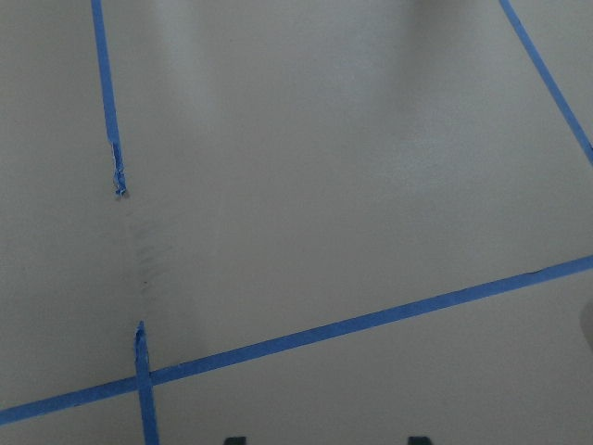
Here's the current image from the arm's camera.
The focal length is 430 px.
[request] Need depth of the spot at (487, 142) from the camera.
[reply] 37.7 cm
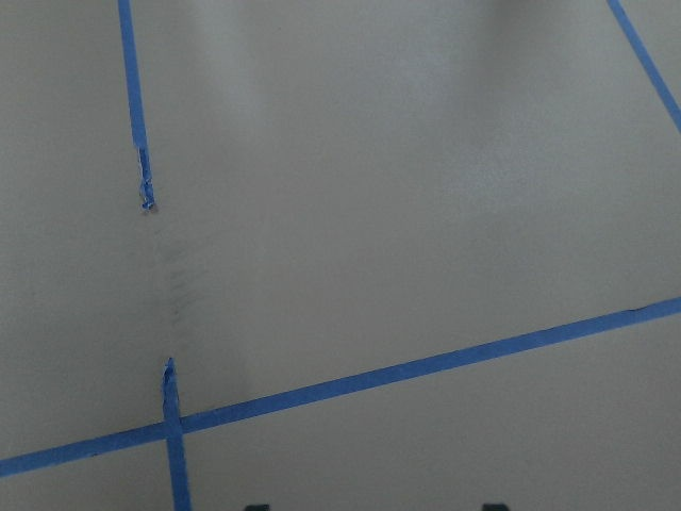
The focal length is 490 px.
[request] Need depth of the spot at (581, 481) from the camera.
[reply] 29.1 cm
